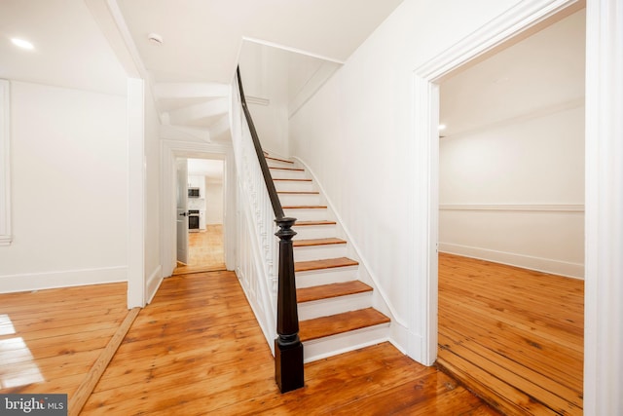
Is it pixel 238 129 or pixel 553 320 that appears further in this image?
pixel 238 129

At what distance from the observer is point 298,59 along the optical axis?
3.85 m

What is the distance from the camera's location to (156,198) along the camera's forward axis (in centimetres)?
313

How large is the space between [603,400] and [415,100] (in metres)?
1.71

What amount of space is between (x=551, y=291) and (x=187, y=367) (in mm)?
3972

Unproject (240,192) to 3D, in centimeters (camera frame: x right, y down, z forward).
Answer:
(-89, -20, 304)

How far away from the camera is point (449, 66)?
1.49m

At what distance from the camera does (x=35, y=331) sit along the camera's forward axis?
205 cm

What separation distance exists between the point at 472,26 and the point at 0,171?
488cm

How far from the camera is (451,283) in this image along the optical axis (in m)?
3.31

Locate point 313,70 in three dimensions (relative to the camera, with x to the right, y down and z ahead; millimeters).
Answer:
(36, -2043, 3580)

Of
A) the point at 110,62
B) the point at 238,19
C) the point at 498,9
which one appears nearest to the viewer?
the point at 498,9

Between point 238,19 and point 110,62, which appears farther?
point 110,62

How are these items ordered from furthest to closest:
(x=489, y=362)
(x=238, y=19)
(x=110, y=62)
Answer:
(x=110, y=62) → (x=238, y=19) → (x=489, y=362)

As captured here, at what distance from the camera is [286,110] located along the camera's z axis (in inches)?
192

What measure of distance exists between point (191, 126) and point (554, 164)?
18.2 ft

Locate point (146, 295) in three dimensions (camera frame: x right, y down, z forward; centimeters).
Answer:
(-180, 96, 263)

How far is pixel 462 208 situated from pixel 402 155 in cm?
399

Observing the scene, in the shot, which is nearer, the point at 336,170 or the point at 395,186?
the point at 395,186

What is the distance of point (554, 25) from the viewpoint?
81.0 inches

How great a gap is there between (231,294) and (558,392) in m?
2.90

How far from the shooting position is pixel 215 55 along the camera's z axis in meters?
2.52

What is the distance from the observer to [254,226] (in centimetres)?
239
